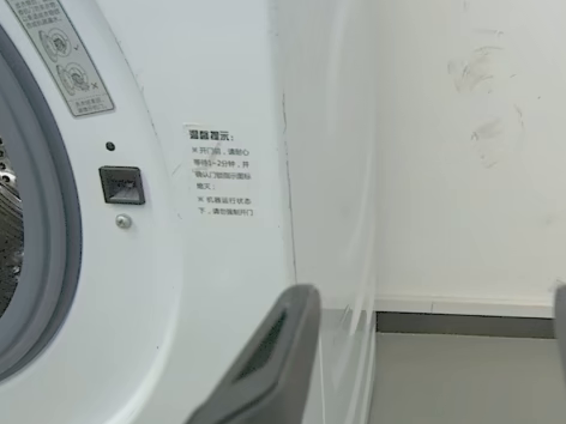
Input: In terms of distance from the camera, does the surface at (122,419) exceed the surface at (456,339)?
Output: No
Input: From this vantage point, how far off is the surface at (294,386)? Answer in metres.
Output: 0.093 metres
Input: Straight-line distance, the surface at (294,386) to the surface at (218,59)? Answer in metres.
Output: 0.241 metres
Input: Which one is deeper in the image, the surface at (218,59) or the surface at (94,204)?
Output: The surface at (94,204)
Input: What's the as-the-crow-flies distance from the surface at (94,204) to the surface at (456,339)? Answer in metres.
Output: 0.776 metres
Input: i need the depth for the surface at (197,106)
Answer in metres.
Output: 0.322 metres
Input: Where along the depth axis is the surface at (265,88), counting from the camera? Answer in metres.
Output: 0.310 metres
